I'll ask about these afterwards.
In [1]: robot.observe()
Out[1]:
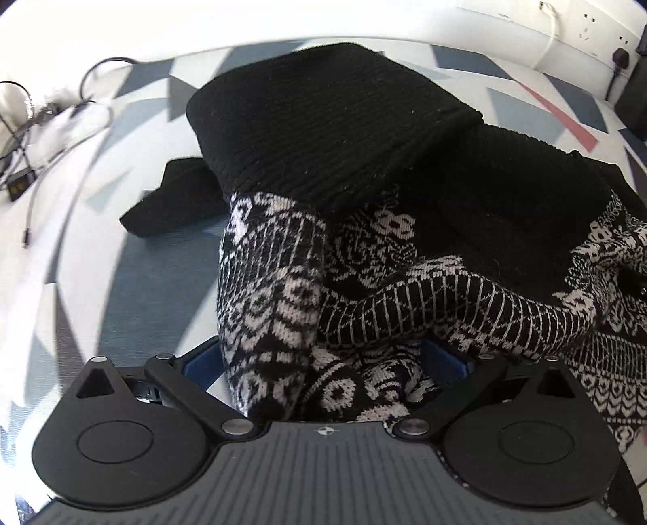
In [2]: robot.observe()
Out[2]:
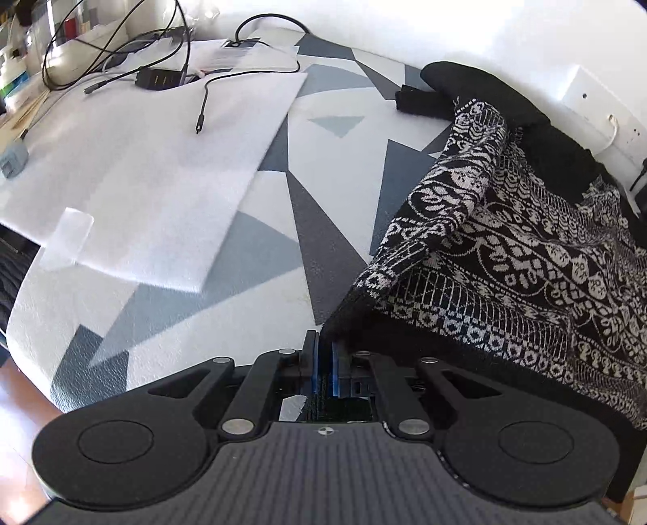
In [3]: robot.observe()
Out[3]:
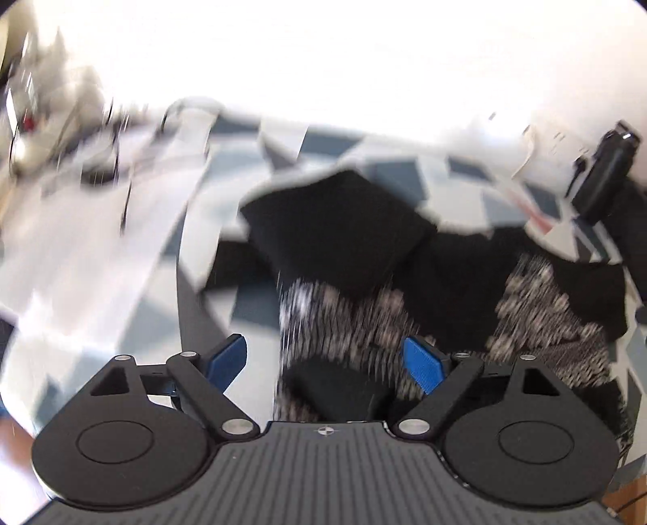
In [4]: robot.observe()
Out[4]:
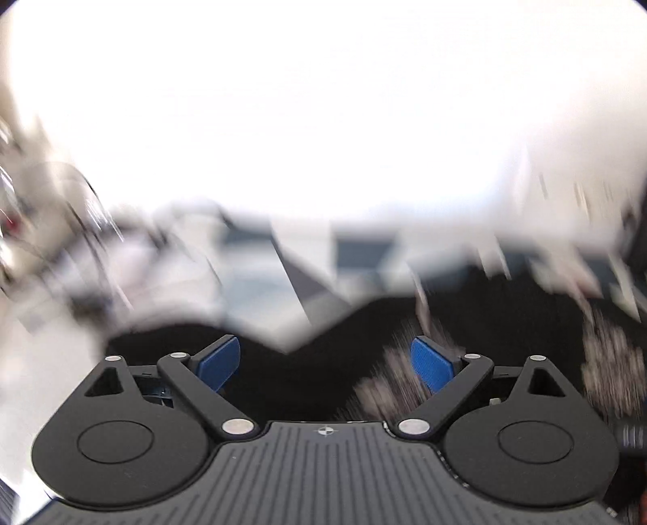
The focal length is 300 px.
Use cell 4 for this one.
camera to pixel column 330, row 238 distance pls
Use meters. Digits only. 0.468
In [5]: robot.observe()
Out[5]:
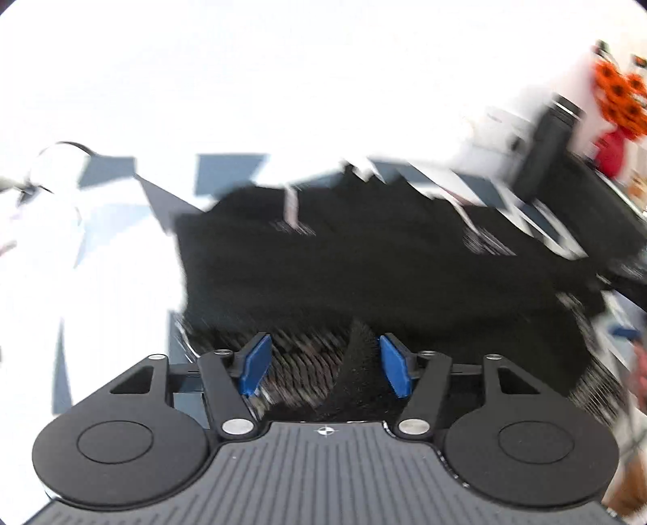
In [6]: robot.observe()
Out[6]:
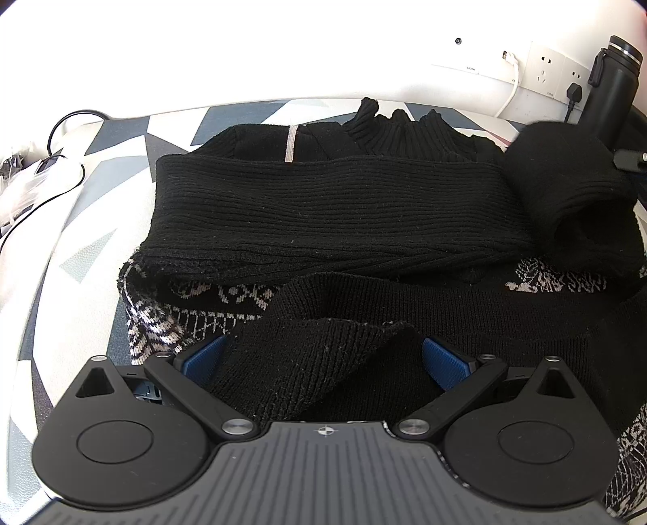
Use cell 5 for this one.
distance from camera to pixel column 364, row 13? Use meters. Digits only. 0.294
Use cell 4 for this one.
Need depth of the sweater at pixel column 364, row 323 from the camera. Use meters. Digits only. 0.325
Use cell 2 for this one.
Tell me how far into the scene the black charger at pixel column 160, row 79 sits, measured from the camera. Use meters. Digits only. 0.311
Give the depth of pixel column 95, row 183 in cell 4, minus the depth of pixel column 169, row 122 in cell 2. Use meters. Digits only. 0.195
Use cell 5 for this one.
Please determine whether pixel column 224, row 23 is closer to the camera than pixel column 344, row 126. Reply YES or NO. YES
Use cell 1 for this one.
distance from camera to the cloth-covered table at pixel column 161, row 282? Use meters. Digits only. 0.181
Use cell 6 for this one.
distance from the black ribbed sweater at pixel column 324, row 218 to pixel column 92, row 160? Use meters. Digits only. 0.329
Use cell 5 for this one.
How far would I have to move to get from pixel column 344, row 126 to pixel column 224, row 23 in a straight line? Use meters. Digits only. 0.238
